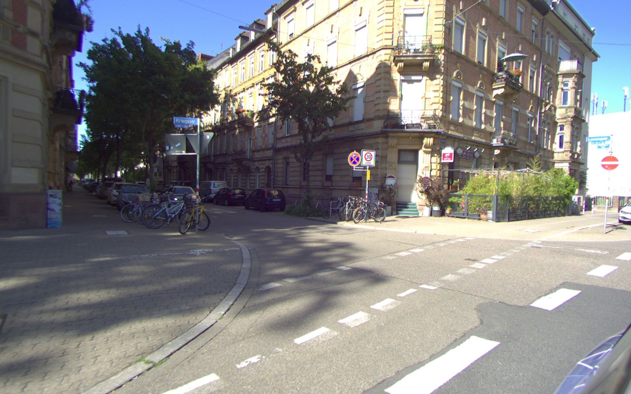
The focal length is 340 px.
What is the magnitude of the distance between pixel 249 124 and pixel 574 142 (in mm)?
29366

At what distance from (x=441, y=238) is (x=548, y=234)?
16.6 ft

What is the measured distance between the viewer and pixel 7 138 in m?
8.72

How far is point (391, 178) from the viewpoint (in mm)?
18974

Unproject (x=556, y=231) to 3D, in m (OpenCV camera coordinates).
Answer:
(9.56, 1.30, 13.80)

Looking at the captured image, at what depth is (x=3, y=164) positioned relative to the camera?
28.5 feet

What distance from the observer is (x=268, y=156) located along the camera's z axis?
30009 millimetres

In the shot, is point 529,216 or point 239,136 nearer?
point 529,216

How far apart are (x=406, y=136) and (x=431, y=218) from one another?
4.72m

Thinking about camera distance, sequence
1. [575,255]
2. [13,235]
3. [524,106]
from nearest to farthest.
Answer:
[13,235]
[575,255]
[524,106]

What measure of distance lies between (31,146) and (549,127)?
33886 millimetres

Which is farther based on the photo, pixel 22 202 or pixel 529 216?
pixel 529 216

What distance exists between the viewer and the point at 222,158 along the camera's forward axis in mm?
39348

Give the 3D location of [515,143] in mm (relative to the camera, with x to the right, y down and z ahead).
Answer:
(13315, -3447, 23104)

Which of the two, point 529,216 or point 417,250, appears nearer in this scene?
point 417,250

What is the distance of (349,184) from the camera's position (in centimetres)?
2138

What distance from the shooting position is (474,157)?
20996mm

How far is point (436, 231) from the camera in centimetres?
1269

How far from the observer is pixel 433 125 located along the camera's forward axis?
18036 mm

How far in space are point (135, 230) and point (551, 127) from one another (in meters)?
32.6

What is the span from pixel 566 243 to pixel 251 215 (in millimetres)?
13491

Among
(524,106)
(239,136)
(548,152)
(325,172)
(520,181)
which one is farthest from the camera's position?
(239,136)

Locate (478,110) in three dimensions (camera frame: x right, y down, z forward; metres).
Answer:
(10.12, -5.18, 21.54)
